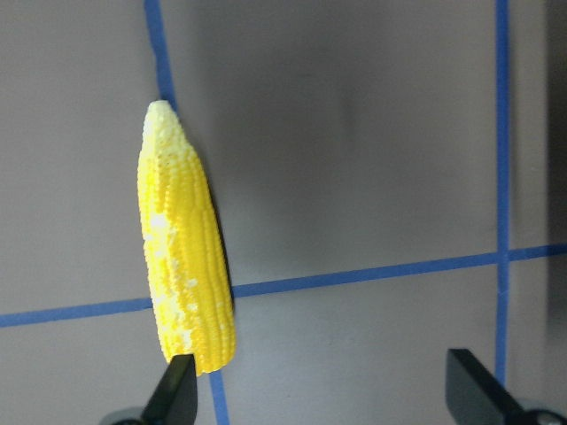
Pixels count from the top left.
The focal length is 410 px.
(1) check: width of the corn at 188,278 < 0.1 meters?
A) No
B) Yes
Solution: B
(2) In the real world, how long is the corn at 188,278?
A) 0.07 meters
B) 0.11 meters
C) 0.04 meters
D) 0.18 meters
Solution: D
